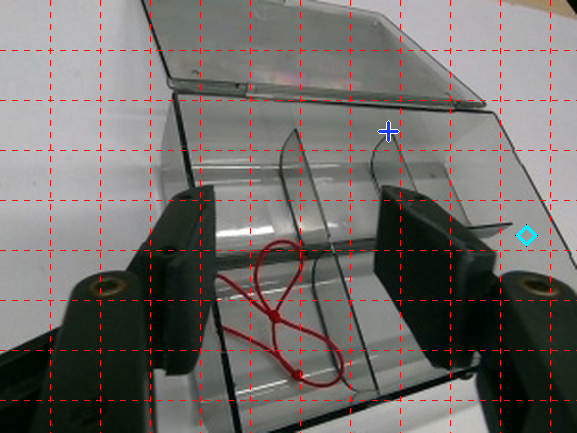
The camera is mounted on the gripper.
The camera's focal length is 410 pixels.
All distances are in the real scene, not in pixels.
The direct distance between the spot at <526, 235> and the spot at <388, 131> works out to 9.0 centimeters.
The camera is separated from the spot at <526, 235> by 22.0 centimeters.
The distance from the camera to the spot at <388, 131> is 22.3 centimeters.
